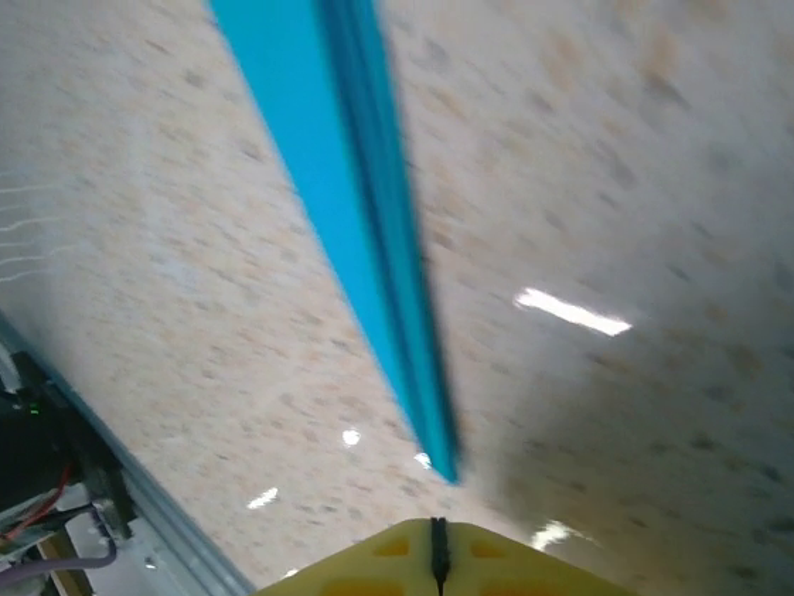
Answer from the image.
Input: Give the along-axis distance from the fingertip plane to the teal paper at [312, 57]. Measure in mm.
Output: 31mm.
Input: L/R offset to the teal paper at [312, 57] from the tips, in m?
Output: Left: 0.021m.
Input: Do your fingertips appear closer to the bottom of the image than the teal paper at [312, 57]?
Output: Yes.
